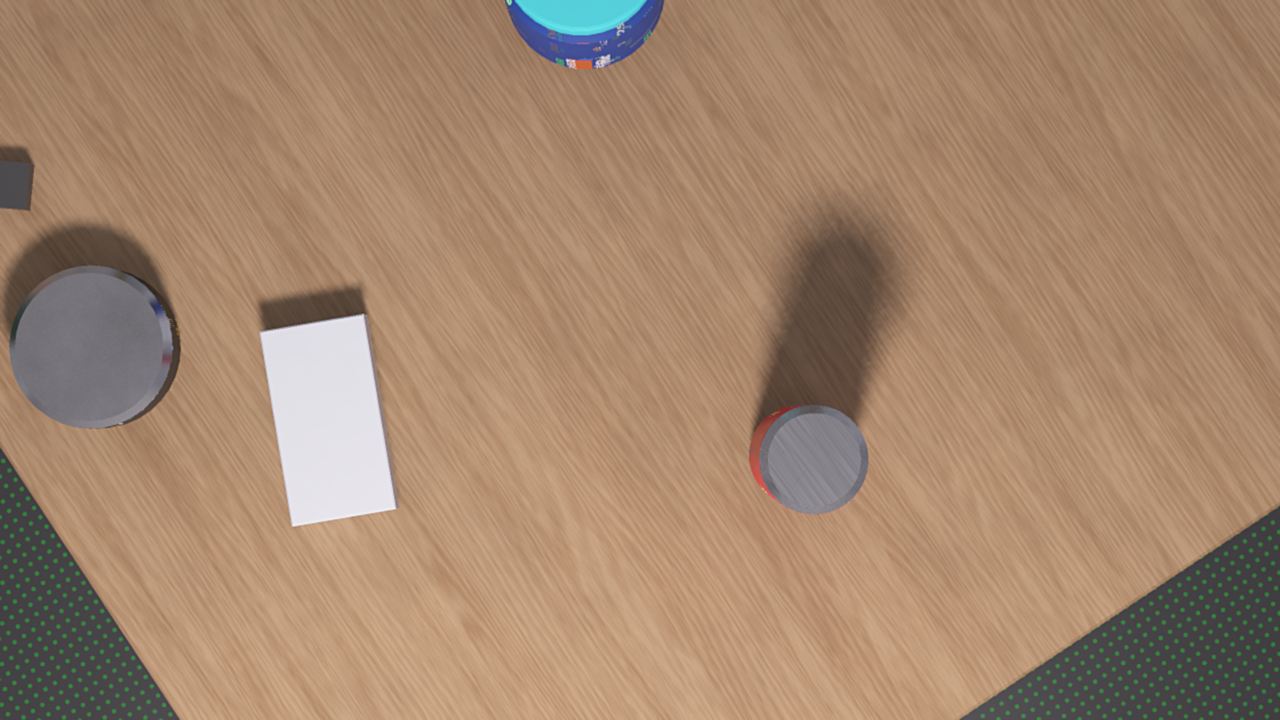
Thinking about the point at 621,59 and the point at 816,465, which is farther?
the point at 621,59

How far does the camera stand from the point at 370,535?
1458mm

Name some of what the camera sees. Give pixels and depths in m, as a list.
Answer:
- can (809,458): 1.325 m

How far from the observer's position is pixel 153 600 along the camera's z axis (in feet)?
4.781

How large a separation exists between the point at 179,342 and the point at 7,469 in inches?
34.91

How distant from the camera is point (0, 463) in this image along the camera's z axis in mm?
2286

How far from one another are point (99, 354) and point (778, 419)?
0.362 metres

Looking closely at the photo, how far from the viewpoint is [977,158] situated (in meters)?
1.462

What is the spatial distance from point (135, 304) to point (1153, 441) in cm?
54.1

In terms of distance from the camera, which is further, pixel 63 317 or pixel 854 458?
pixel 63 317

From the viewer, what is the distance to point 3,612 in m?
2.284

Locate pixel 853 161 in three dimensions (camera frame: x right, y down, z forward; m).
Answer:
(0.114, -0.106, 1.462)

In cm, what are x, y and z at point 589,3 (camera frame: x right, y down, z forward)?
(-2.5, -17.4, 133.7)

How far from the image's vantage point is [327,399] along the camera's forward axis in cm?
143.6

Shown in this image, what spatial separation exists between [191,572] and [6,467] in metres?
0.878

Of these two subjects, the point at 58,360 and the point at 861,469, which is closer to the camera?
the point at 861,469

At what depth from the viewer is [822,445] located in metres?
1.325

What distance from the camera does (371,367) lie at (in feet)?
4.713
